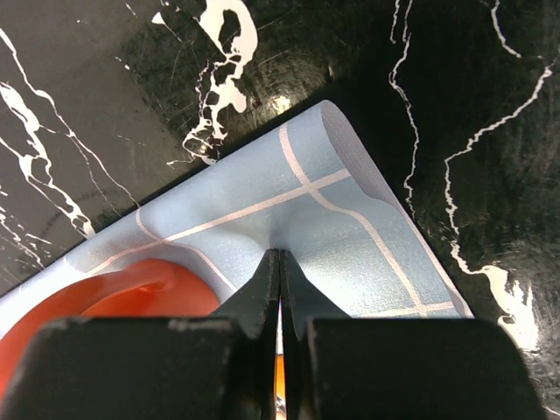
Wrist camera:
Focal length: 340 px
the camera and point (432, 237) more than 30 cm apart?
no
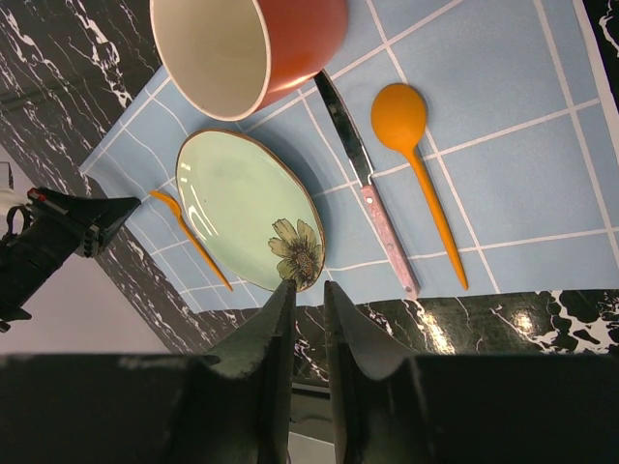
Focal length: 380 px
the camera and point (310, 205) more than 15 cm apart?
yes
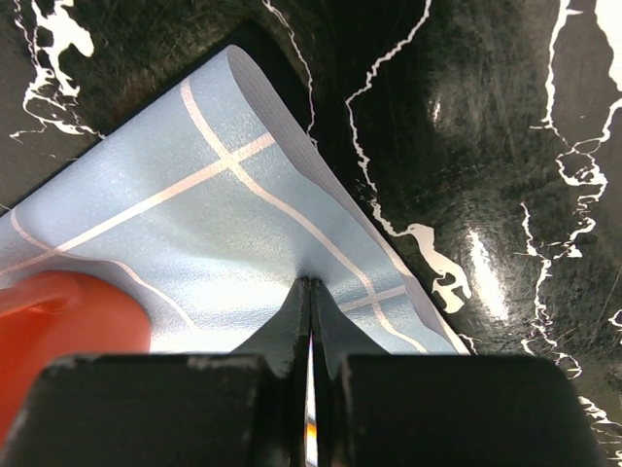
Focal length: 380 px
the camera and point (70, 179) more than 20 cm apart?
no
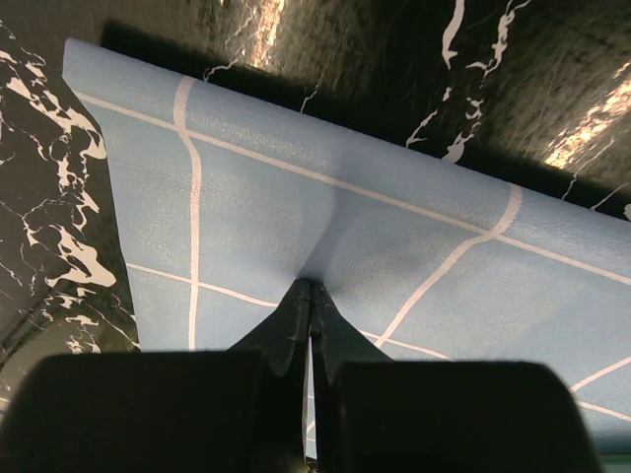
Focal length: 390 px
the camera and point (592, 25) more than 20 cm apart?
no
